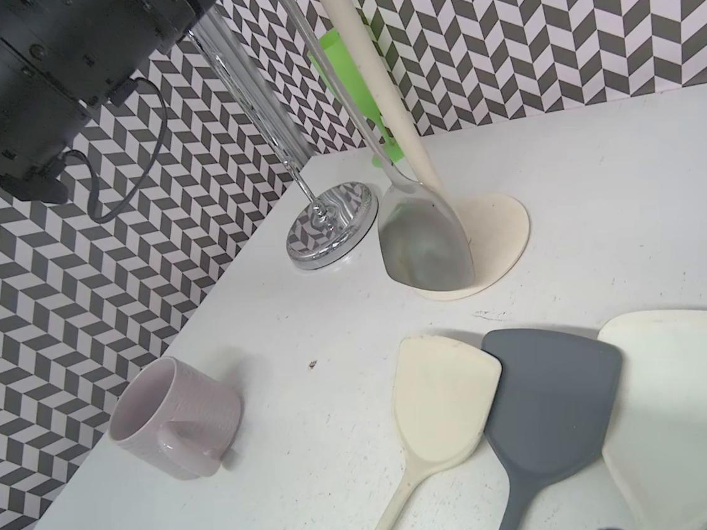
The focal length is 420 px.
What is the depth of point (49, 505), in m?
0.59
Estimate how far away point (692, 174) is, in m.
0.37
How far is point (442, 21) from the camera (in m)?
0.50
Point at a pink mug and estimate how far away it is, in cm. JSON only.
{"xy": [177, 418], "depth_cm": 40.4}
